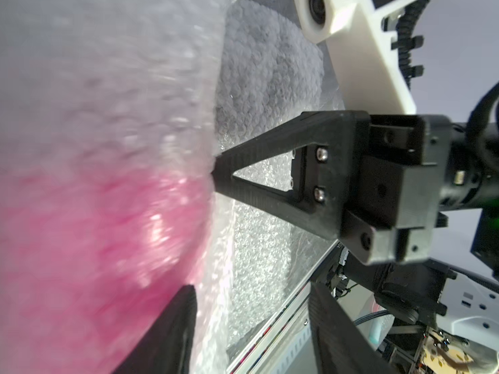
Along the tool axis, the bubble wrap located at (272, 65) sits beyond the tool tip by 6.4 inches.
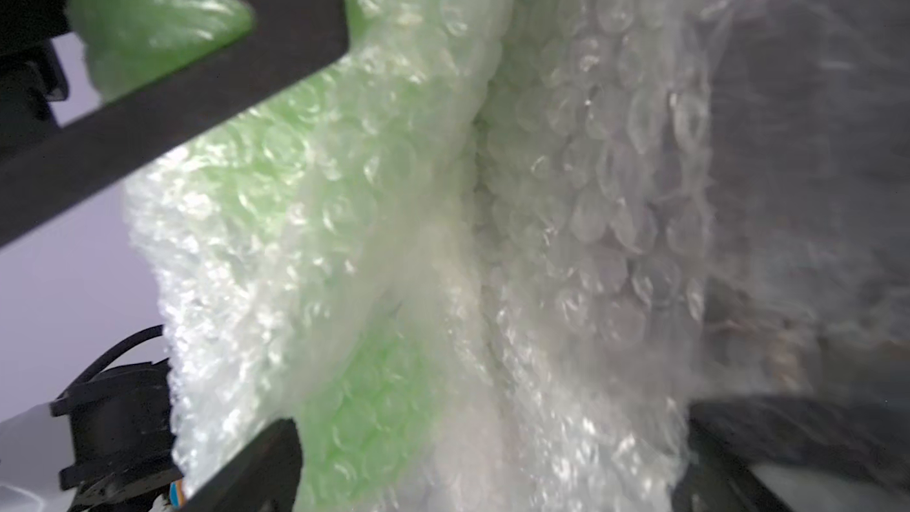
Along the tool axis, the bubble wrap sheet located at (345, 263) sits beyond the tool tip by 0.7 inches.
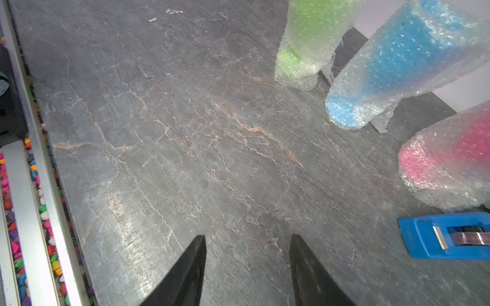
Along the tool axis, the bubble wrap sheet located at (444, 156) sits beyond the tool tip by 6.6 inches.
